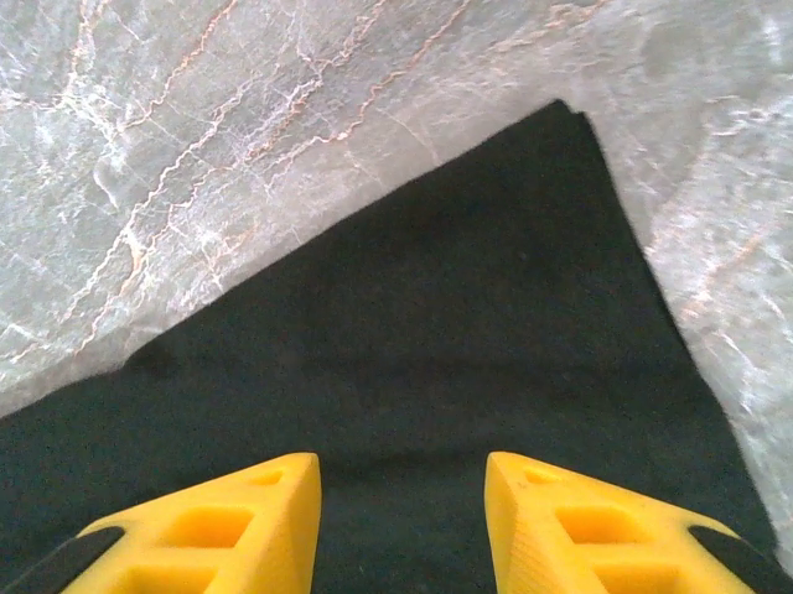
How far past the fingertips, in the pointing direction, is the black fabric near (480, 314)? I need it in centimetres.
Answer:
5.7
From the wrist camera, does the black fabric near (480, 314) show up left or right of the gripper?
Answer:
right
